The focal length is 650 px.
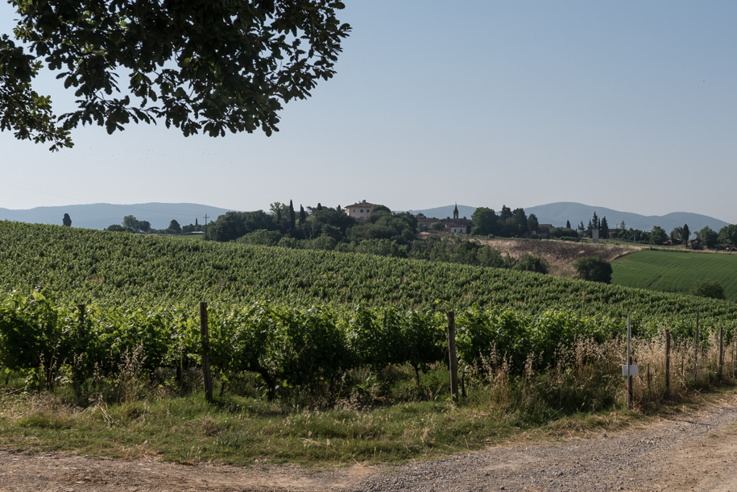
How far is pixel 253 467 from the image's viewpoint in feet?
28.6

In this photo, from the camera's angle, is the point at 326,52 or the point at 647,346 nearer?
the point at 326,52

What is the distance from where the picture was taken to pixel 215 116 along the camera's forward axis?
236 inches

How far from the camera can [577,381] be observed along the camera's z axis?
12797mm

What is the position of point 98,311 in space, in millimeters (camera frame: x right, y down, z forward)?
(-5397, 1352, 14187)

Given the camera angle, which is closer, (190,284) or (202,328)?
(202,328)

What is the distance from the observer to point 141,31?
548cm

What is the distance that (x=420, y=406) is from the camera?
1176 centimetres

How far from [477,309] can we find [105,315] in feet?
25.7

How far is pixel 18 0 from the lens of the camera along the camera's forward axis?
5523 mm

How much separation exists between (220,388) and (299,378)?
58.5 inches

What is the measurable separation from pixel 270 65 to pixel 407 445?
19.4 feet

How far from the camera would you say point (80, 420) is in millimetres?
10442

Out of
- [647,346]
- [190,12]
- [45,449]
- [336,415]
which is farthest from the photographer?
[647,346]

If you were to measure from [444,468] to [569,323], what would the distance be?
7824 millimetres

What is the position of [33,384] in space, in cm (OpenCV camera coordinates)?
(-608, 258, 1299)

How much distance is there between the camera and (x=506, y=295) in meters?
49.6

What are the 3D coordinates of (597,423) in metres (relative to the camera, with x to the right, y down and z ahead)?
(4.12, 3.19, 11.11)

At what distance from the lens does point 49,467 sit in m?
8.33

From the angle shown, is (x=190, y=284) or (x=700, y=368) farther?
(x=190, y=284)

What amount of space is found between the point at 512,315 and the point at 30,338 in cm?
971

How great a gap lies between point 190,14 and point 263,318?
28.0 ft

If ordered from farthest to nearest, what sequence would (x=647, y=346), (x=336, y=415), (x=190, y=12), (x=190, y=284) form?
1. (x=190, y=284)
2. (x=647, y=346)
3. (x=336, y=415)
4. (x=190, y=12)
